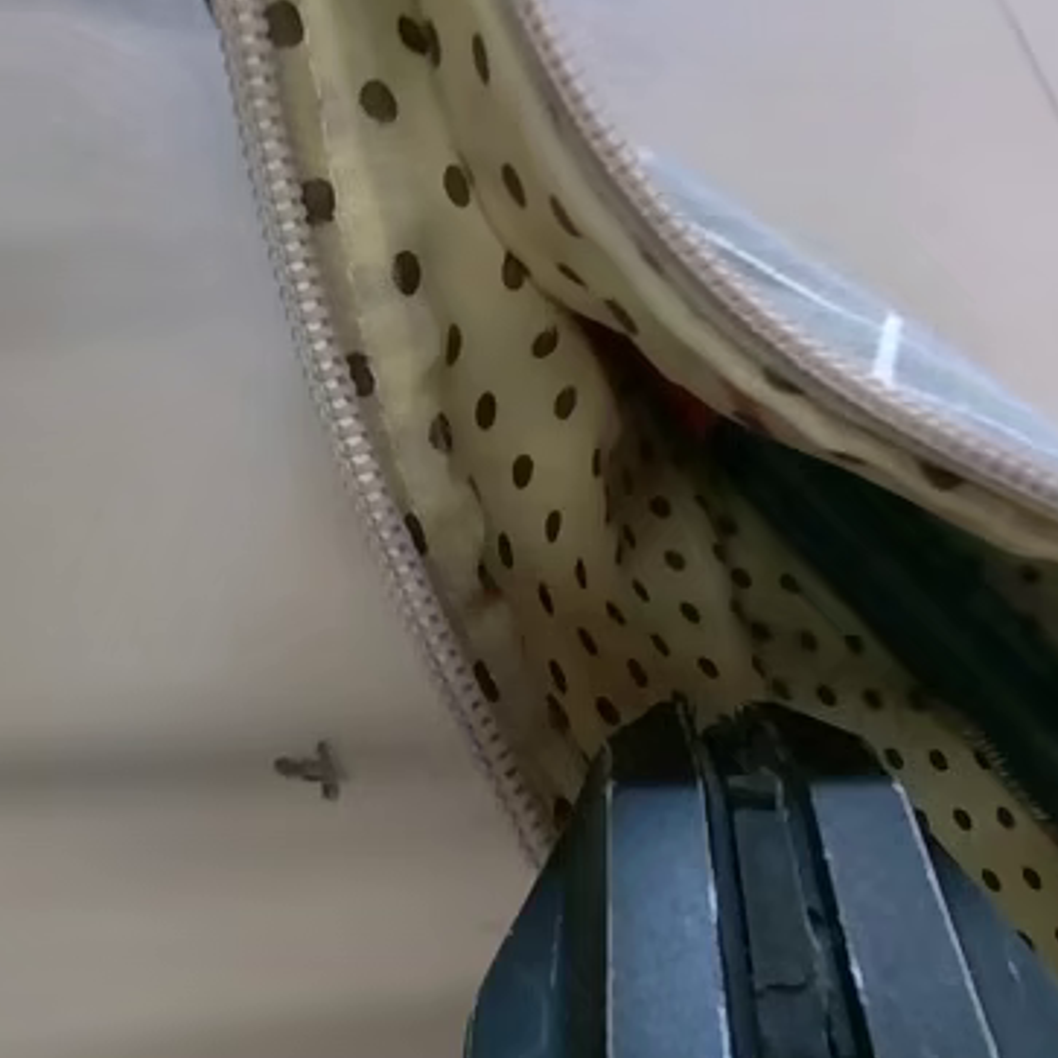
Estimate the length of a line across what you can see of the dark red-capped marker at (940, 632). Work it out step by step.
Physical size ≈ 1.3 cm
Edges: (904, 666), (990, 587)
Apparent size = √((990 − 904)² + (666 − 587)²) = 117 px
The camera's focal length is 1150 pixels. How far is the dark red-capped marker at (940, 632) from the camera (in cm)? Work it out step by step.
Depth = focal length × physical size / apparent size = 1150 × 1.3 / 117 = 12.8 cm
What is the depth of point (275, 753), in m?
0.144
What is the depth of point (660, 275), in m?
0.079
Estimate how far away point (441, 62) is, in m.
0.087
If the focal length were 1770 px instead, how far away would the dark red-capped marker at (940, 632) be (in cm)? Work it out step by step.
Depth = focal length × physical size / apparent size = 1770 × 1.3 / 117 = 19.7 cm
